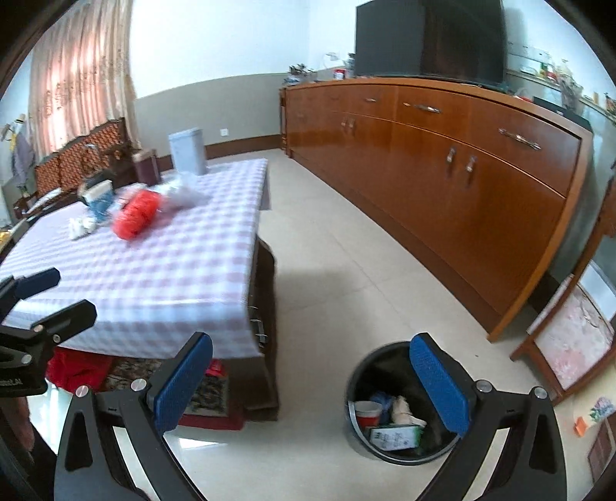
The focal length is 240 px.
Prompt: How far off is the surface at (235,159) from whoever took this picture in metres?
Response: roughly 2.305 m

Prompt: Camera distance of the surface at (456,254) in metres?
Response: roughly 0.751 m

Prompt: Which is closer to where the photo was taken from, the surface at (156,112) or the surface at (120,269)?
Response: the surface at (120,269)

